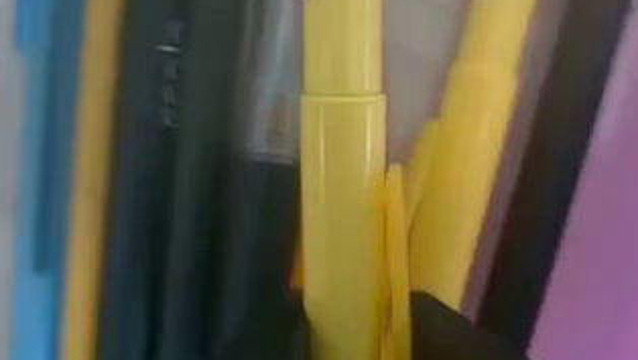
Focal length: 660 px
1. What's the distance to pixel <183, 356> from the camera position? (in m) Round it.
Around 0.11 m.
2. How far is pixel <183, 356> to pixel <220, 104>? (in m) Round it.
It's about 0.04 m.
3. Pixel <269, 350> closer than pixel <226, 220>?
Yes
